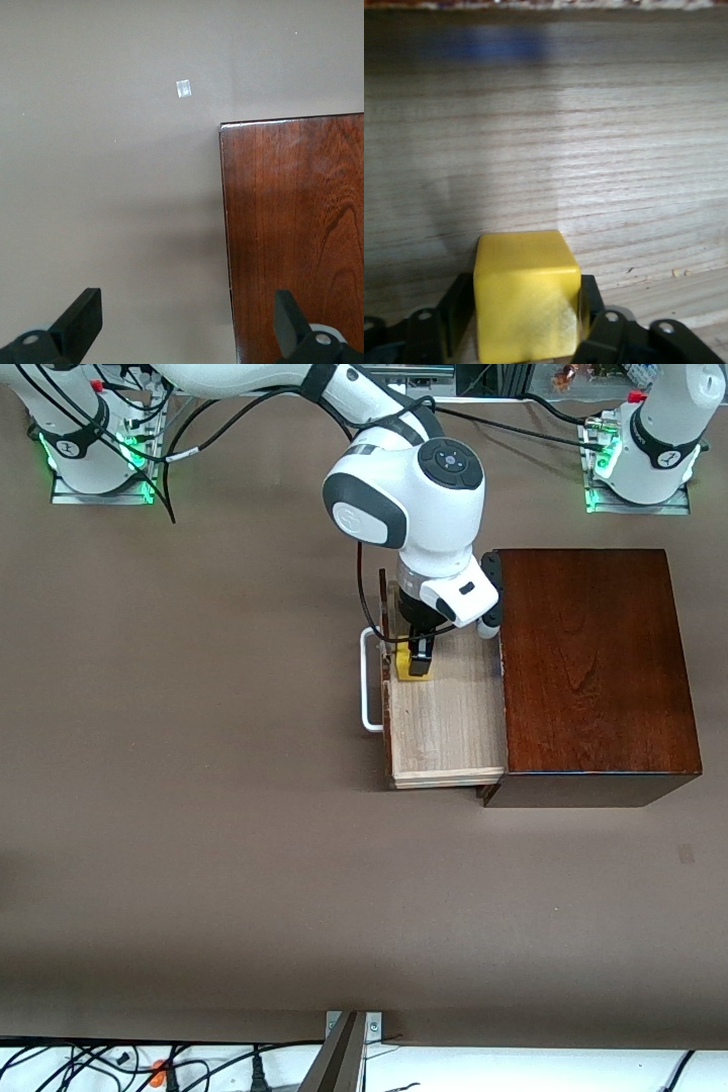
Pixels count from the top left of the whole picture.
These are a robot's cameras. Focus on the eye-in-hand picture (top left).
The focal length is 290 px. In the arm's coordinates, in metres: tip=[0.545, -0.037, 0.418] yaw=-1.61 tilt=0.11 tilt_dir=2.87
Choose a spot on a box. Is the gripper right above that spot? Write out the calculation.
Box: pixel (326, 227)
Where the gripper would land: (207, 174)
Gap right in the picture ~ 0.159 m
Gap up in the picture ~ -0.037 m
Picture right, in the arm's axes = (cos(yaw), sin(yaw)) = (cos(-1.61), sin(-1.61)) = (-0.039, -0.999)
Picture up, in the arm's axes = (-sin(yaw), cos(yaw)) = (0.999, -0.039)
Move = gap right * picture right + gap up * picture up = 0.159 * (-0.039, -0.999) + (-0.037) * (0.999, -0.039) = (-0.043, -0.157) m
New position = tip + move = (0.545, -0.037) + (-0.043, -0.157) = (0.502, -0.194) m
Distance to move = sqrt((-0.043)**2 + (-0.157)**2) = 0.163 m
Lined up (within 0.02 m)? 0.163 >= 0.02, so no
